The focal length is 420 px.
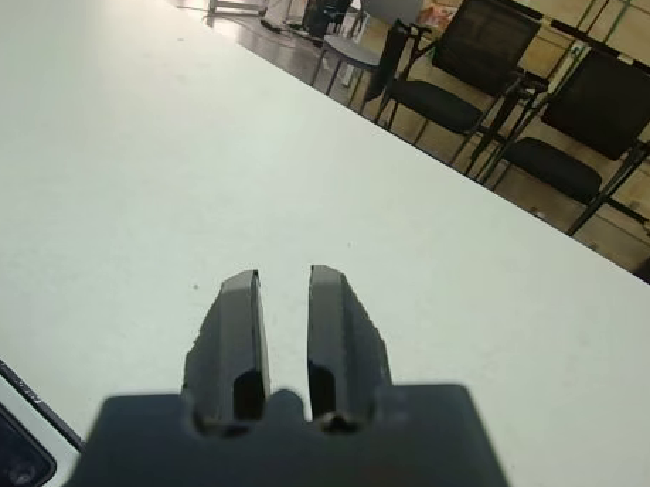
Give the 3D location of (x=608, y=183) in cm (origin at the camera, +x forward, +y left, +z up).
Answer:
(218.1, -136.6, 28.2)

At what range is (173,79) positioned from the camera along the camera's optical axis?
19.38 inches

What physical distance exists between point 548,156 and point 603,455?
7.124ft

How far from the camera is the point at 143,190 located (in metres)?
0.311

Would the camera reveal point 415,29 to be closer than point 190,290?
No

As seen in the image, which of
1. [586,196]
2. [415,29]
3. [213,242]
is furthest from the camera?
[415,29]

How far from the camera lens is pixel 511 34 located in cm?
233.8

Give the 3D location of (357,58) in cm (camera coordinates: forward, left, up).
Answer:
(231.1, -16.1, 93.9)

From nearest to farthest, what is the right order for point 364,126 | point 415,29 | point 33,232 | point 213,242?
point 33,232 → point 213,242 → point 364,126 → point 415,29

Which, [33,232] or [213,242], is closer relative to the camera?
[33,232]

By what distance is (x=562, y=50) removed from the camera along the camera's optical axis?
238.6cm

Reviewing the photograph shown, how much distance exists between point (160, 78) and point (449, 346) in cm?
41.6

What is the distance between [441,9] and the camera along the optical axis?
8.595 feet

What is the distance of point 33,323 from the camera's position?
19.2 centimetres

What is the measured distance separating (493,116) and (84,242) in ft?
7.998

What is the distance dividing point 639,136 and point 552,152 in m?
0.400

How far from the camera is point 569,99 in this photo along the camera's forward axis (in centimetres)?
226.4

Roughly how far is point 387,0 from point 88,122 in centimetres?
233.3

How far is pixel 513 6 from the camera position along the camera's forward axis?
101.66 inches

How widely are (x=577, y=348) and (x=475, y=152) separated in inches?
86.76

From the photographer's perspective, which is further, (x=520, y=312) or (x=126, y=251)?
(x=520, y=312)

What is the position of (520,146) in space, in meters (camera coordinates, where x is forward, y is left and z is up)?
(2.147, -0.925, 0.452)

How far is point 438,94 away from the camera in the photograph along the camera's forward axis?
229.5cm
